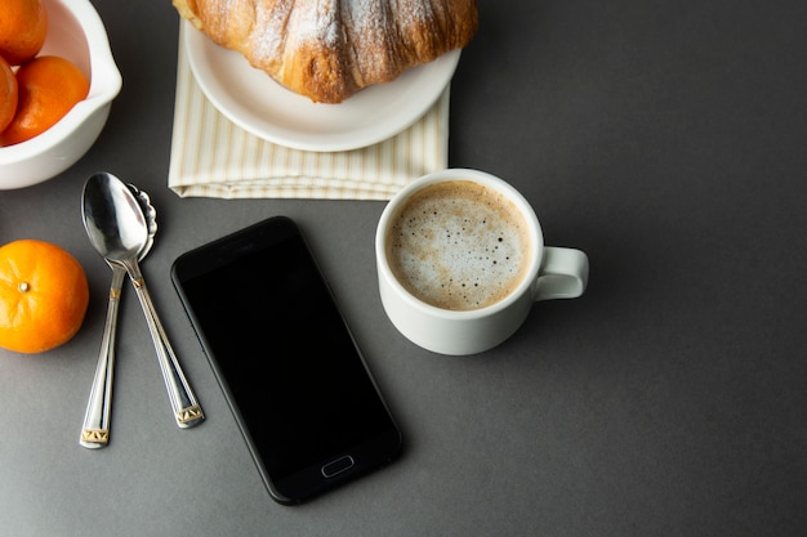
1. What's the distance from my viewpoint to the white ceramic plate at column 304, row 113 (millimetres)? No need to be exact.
729mm
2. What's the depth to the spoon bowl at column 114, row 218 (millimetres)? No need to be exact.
722mm
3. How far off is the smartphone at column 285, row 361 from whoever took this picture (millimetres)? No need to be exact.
696mm
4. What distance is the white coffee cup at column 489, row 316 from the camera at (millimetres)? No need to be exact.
636mm
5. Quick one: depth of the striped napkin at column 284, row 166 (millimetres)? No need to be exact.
724mm
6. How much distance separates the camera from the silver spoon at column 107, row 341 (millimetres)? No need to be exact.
701mm
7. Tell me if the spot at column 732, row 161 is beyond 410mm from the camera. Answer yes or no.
Yes
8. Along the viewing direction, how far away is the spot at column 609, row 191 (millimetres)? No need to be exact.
743mm
